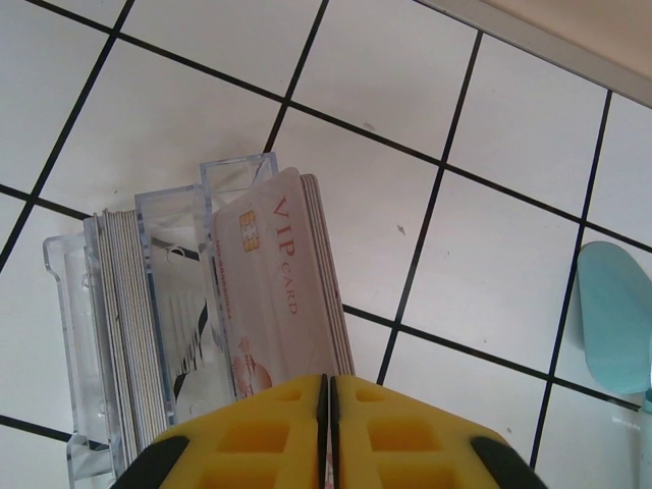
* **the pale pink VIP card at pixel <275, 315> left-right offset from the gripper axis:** left 1.5 centimetres
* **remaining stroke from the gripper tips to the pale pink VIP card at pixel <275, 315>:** 2.1 centimetres
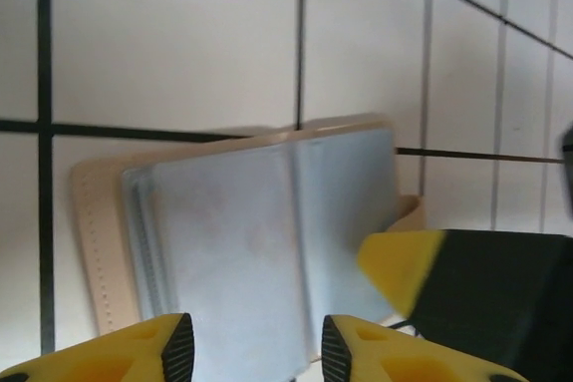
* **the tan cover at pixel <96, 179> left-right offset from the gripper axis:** left 5.1 centimetres
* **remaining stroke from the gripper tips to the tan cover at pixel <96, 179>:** 4.3 centimetres
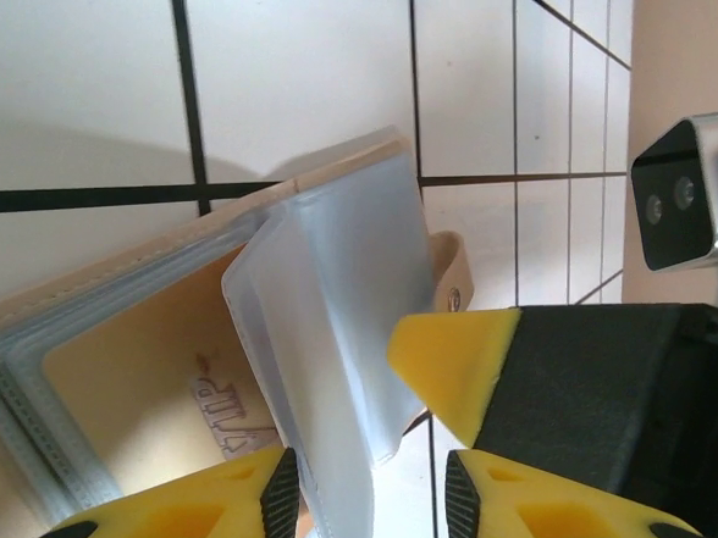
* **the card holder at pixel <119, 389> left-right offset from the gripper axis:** left 5.3 centimetres
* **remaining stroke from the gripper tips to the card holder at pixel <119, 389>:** 1.2 centimetres
